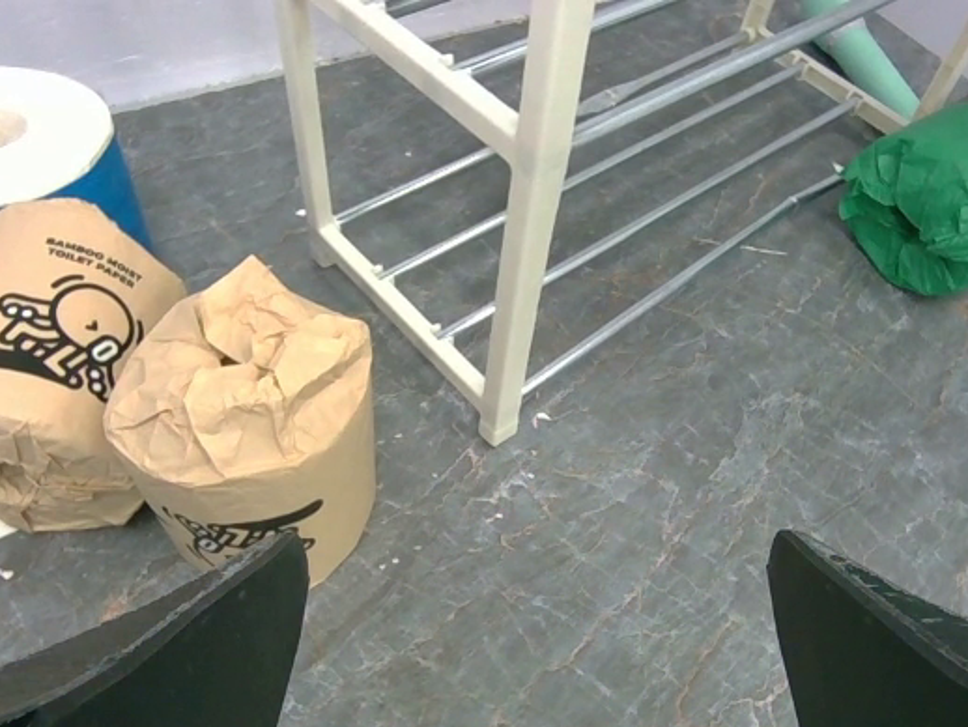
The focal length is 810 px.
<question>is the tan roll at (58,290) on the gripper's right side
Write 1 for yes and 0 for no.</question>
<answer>0</answer>
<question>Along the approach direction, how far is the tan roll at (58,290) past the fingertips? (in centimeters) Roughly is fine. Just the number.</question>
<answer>20</answer>
